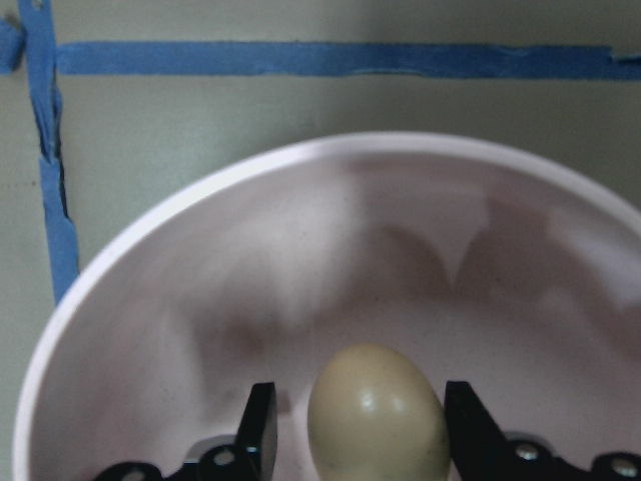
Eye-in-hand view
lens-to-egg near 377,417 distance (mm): 129
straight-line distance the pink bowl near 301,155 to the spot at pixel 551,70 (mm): 82
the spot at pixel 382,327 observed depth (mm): 159
